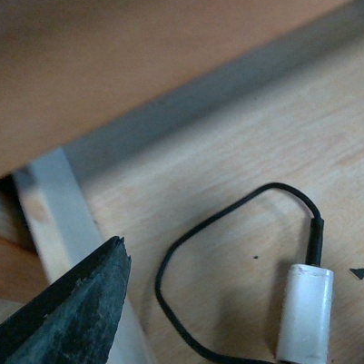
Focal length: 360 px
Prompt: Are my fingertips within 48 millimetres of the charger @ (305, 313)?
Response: no

